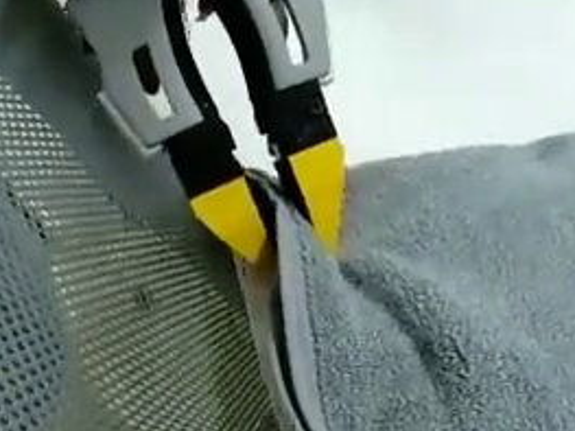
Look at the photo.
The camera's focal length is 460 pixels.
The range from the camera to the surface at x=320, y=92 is 16 cm.
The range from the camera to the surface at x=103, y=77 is 14 cm.
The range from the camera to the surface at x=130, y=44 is 14 cm.
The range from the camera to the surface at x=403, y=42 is 37 cm.
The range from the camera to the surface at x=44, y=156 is 15 cm.
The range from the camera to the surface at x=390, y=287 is 16 cm.
